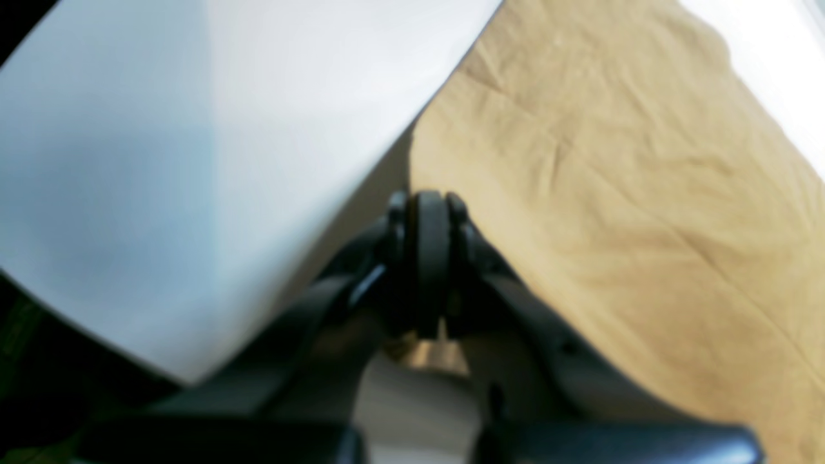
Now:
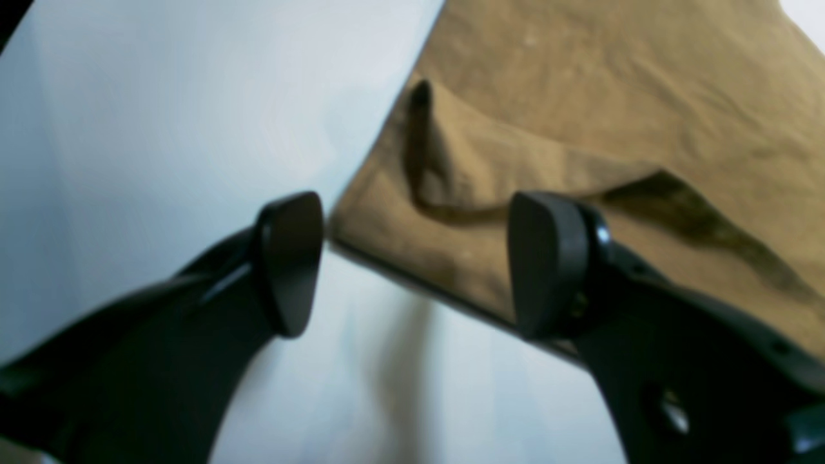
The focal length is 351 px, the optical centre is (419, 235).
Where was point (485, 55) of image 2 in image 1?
[527, 43]
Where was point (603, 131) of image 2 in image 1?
[597, 117]
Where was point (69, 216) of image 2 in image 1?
[198, 71]
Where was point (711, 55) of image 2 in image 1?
[669, 87]
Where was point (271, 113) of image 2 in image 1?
[372, 39]
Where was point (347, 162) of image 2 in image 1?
[422, 90]
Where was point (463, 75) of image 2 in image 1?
[510, 53]
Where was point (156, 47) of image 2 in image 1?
out of view
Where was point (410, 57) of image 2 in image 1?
[476, 29]
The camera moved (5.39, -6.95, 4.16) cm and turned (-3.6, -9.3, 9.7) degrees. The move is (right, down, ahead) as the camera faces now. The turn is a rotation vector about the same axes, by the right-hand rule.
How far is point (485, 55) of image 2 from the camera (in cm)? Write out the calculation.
Same point in image 1: (527, 43)
Lens distortion: small
With the camera's turn undone = (527, 43) rotated by (3.6, 9.3, -9.7) degrees = (558, -22)
Parallax in y = -22 - 55 = -77 px
Pixels from centre = -22 - 235 = -257 px
Depth = (focal length * move down - pixels from centre * move ahead) / parallax = (351 * (-6.95) - (-257) * 4.16) / (-77) = (-2439.45 - (-1069.12)) / (-77) = -1370.33 / (-77) = 17.8 cm
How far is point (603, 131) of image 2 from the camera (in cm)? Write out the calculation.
Same point in image 1: (597, 117)
Lens distortion: small
With the camera's turn undone = (597, 117) rotated by (3.6, 9.3, -9.7) degrees = (653, 41)
Parallax in y = 41 - 131 = -90 px
Pixels from centre = 41 - 235 = -194 px
Depth = (focal length * move down - pixels from centre * move ahead) / parallax = (351 * (-6.95) - (-194) * 4.16) / (-90) = (-2439.45 - (-807.04)) / (-90) = -1632.41 / (-90) = 18.1 cm
